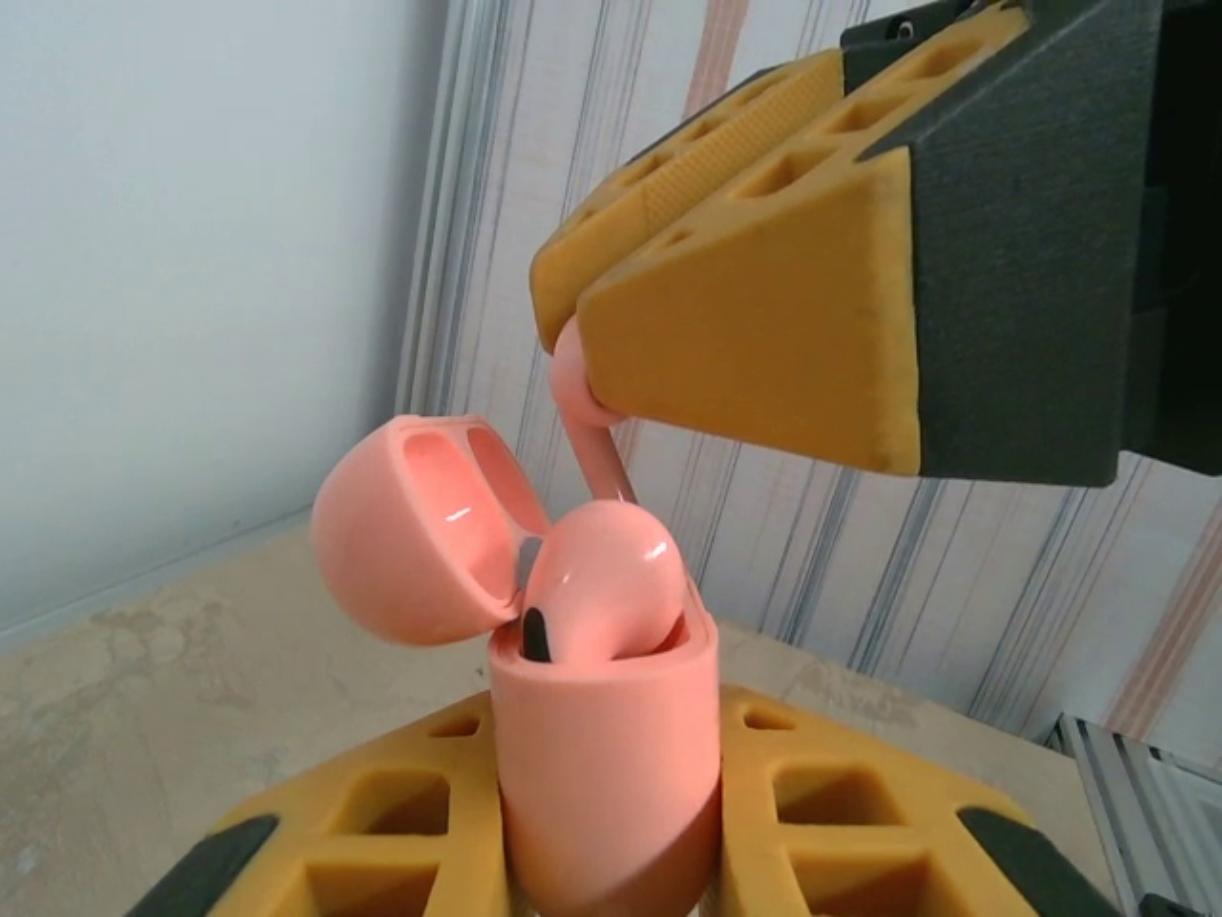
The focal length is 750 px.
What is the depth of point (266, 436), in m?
0.764
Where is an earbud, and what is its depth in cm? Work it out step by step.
Location: (608, 577)
Endpoints: (527, 581), (686, 581)
Size in pixels = 686 - 527 = 159 px
True size: about 1.5 cm
Depth = focal length * true size / size in pixels = 750 * 1.5 / 159 = 7.1 cm
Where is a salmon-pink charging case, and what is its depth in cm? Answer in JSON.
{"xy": [426, 514], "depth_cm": 6.4}
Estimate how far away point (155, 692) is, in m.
0.472
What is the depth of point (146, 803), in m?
0.398
